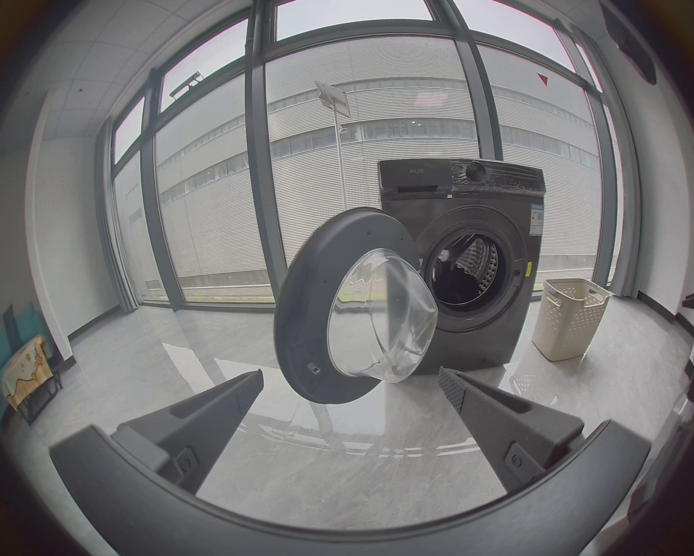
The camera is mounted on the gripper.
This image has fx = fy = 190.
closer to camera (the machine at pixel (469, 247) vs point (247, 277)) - The machine at pixel (469, 247).
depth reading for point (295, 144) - 1.057 meters.
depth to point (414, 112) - 0.876 meters.
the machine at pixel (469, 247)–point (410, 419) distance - 0.637 meters.
